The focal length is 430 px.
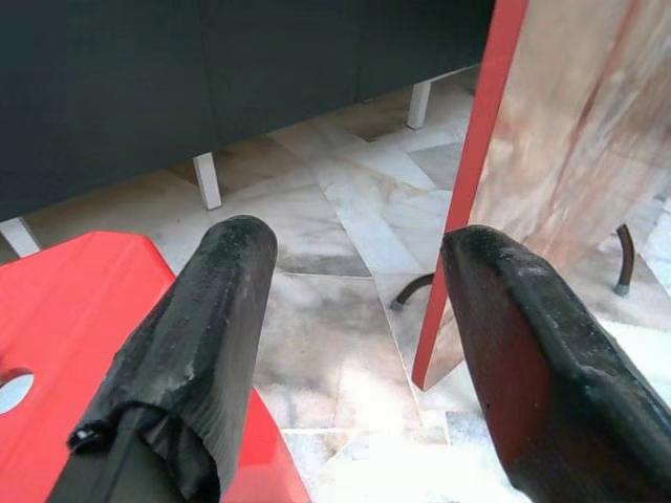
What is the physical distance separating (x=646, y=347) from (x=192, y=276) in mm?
1022

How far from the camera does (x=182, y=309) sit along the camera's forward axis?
0.063 meters

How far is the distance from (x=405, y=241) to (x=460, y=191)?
0.711 metres

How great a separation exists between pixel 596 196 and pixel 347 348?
0.488 meters

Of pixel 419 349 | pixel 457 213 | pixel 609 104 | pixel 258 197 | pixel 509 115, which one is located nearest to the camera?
pixel 509 115

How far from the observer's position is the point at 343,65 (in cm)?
94.1

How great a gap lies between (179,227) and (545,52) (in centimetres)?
90.9

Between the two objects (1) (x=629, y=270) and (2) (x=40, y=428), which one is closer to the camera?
(2) (x=40, y=428)

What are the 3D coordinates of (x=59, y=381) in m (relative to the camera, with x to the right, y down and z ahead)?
(-0.181, 0.090, 0.277)

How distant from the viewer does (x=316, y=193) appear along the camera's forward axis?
112.8 cm

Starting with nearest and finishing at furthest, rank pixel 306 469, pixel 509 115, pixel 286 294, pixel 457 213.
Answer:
pixel 509 115
pixel 457 213
pixel 306 469
pixel 286 294

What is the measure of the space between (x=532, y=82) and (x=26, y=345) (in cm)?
38.0

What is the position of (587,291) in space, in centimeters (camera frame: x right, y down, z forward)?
(55.6, 10.3, 93.1)

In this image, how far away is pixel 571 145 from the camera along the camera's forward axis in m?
0.366

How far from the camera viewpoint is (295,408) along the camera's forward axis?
0.724 metres

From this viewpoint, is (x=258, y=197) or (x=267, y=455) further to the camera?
(x=258, y=197)

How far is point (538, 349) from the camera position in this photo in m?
0.061

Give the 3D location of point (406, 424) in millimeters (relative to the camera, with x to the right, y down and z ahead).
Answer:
(119, 302, 710)

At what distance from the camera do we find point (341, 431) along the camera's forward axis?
700 mm

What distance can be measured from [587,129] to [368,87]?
0.729m

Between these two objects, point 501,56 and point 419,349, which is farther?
point 419,349

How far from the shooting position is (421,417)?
2.361ft

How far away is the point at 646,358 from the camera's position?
2.692 feet
